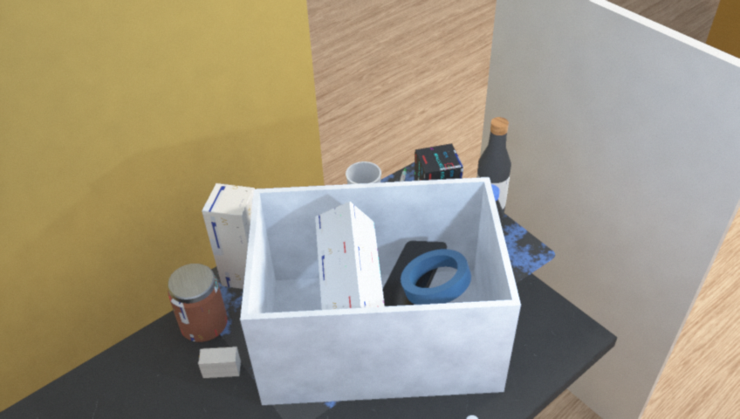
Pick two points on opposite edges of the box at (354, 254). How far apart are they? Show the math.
Real size: about 9.3 cm
Opposite edges: (319, 257), (377, 253)
Apparent size = sqrt((377 - 319)^2 + (257 - 253)^2) = 58 px
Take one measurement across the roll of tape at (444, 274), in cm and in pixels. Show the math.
Real size: about 10.2 cm
Opposite edges: (404, 288), (468, 267)
Apparent size = sqrt((468 - 404)^2 + (288 - 267)^2) = 67 px
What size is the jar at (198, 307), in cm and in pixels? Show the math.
Real size: about 13.1 cm
Opposite edges: (185, 266), (209, 338)
Apparent size = sqrt((209 - 185)^2 + (338 - 266)^2) = 76 px
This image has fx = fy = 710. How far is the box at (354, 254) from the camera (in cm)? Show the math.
Distance from the camera = focal length * real size / apparent size = 710 * 9.3 / 58 = 113.8 cm
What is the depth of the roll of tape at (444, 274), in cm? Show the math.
Distance from the camera = focal length * real size / apparent size = 710 * 10.2 / 67 = 108.1 cm
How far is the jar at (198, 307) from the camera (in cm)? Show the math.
Distance from the camera = focal length * real size / apparent size = 710 * 13.1 / 76 = 122.4 cm
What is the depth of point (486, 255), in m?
1.165
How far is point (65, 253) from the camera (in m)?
1.426
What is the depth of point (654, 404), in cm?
183.3
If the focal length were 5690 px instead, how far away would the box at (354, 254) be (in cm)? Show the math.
Distance from the camera = focal length * real size / apparent size = 5690 * 9.3 / 58 = 912.4 cm
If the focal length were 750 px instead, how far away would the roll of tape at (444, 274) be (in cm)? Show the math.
Distance from the camera = focal length * real size / apparent size = 750 * 10.2 / 67 = 114.2 cm
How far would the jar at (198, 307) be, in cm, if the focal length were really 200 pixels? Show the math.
Distance from the camera = focal length * real size / apparent size = 200 * 13.1 / 76 = 34.5 cm
